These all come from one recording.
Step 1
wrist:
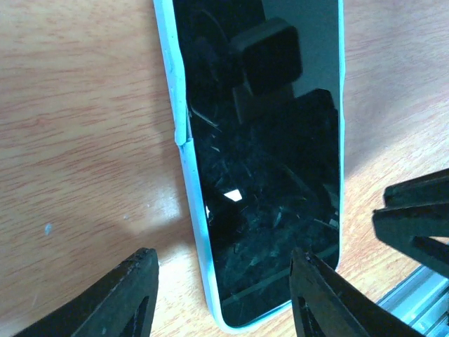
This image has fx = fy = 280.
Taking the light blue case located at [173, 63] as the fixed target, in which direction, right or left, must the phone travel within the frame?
Left
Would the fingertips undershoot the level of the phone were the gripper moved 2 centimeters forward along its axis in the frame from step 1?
Yes
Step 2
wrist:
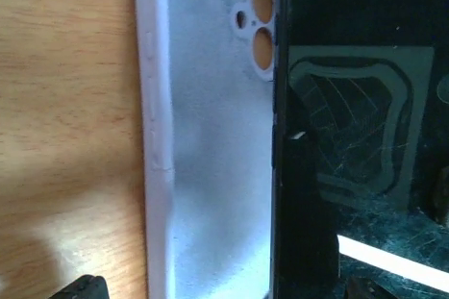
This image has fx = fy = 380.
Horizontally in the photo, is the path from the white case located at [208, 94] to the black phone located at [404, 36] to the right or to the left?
Right
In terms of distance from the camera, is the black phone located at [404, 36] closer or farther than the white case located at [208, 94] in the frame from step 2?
Closer
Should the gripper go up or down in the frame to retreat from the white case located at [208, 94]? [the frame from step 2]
Down
